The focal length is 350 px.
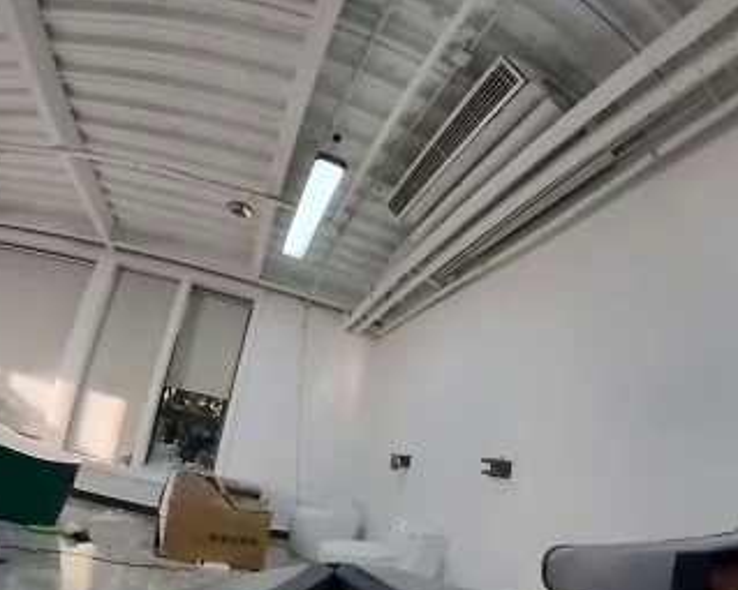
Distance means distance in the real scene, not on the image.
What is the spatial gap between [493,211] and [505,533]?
191.1 centimetres

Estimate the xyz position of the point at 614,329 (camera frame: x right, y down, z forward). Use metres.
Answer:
(1.189, 0.108, 1.548)

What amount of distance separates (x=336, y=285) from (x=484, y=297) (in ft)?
6.409

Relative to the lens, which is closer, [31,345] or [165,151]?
[165,151]

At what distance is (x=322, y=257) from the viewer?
3.625m

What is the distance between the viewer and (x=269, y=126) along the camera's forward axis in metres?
2.293

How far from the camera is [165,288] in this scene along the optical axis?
12.140 ft

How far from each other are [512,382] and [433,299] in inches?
50.23

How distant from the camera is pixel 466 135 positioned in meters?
1.892

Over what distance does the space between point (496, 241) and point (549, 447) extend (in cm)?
151.5

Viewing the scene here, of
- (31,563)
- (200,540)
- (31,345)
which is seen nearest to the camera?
(31,563)

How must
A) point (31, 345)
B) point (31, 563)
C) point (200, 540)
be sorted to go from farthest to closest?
point (31, 345) → point (200, 540) → point (31, 563)

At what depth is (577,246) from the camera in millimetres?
1964

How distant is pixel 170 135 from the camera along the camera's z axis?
2.363 meters

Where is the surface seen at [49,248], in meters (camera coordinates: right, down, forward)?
(-3.601, -0.780, 3.190)

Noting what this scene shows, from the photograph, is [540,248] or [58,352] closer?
[540,248]

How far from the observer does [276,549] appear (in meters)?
2.533

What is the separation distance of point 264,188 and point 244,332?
5.807ft

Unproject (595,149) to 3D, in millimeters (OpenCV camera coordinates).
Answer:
(1130, -783, 1658)

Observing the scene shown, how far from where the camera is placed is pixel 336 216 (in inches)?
114.83

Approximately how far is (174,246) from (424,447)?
3.339 meters

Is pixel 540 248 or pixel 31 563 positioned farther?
pixel 540 248

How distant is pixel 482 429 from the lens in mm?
2074
